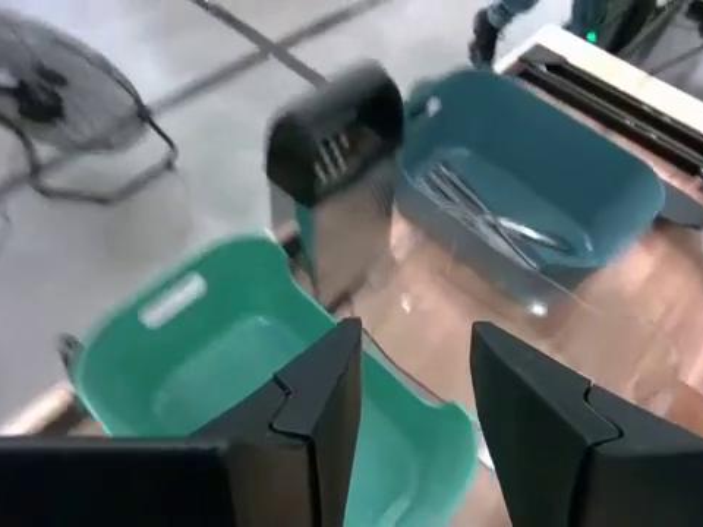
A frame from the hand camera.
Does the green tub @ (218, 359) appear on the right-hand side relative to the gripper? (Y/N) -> N
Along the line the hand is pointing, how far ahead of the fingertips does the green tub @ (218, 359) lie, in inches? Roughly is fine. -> 12 in
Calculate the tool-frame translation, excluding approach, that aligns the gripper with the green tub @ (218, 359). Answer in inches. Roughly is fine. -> left: 6 in and down: 7 in
